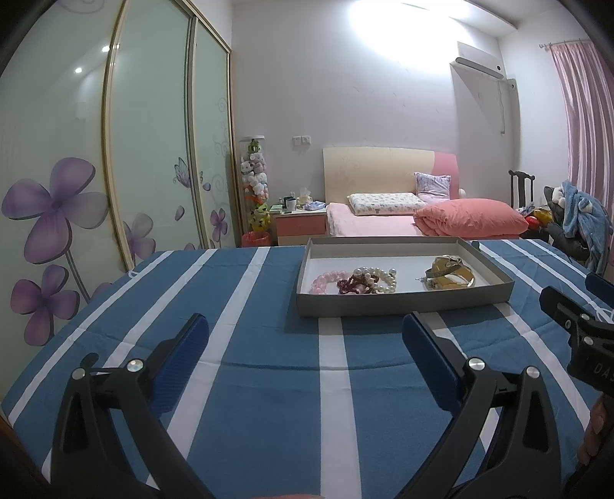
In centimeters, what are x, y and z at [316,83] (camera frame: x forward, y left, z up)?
(189.3, -9.2, 163.7)

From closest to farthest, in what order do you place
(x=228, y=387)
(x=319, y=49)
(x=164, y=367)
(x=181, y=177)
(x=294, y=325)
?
(x=164, y=367), (x=228, y=387), (x=294, y=325), (x=181, y=177), (x=319, y=49)

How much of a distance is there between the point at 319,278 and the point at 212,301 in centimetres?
16.4

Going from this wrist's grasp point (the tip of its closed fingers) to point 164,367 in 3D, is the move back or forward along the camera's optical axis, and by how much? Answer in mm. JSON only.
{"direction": "back", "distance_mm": 67}

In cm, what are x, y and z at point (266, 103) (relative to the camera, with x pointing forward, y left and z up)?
(197.6, 39.8, 144.2)

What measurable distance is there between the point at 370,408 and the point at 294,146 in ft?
7.49

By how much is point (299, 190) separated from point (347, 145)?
0.66m

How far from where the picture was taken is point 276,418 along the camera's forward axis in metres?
0.16

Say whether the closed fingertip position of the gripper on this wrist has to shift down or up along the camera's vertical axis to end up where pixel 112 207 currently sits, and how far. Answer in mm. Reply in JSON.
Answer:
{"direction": "up", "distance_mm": 197}

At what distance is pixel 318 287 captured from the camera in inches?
13.10

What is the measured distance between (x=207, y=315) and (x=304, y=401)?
185mm

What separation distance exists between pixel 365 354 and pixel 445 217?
3.912 ft

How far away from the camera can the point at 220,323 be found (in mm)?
281

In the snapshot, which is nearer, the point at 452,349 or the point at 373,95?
the point at 452,349

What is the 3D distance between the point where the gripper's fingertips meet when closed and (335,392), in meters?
0.11

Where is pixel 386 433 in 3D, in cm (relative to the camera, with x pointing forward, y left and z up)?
(13.5, -6.2, -14.3)

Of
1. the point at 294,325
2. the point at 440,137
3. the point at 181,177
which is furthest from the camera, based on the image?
the point at 440,137

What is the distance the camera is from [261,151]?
2.14 m

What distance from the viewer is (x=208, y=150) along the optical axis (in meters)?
1.60

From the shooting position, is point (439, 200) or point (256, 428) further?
point (439, 200)

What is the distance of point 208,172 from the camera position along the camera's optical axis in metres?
1.61

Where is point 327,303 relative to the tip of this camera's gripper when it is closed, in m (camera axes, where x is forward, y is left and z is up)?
(0.146, -0.026, -0.028)

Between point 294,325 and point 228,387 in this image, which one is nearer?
point 228,387

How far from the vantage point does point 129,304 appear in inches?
12.22

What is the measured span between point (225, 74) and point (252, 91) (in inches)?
13.74

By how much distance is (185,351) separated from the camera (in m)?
0.08

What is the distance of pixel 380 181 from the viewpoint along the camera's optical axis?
2156 millimetres
